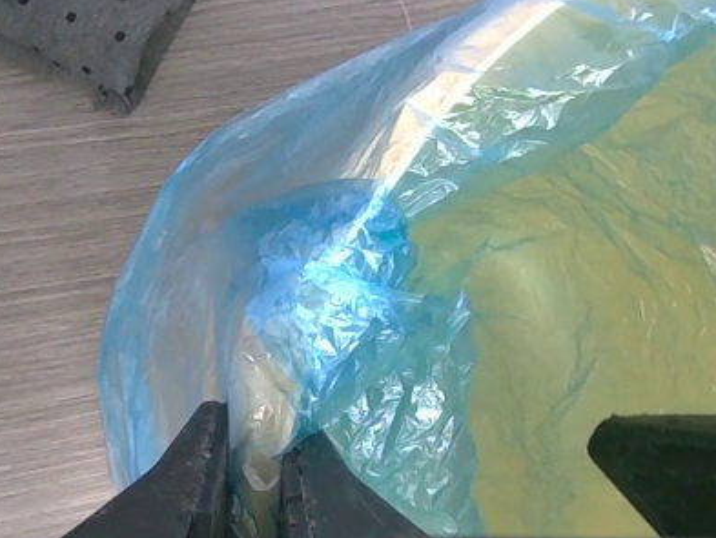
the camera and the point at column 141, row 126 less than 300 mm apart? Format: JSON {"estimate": false}
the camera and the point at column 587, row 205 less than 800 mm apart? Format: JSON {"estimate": true}
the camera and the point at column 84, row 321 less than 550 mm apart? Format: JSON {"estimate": true}
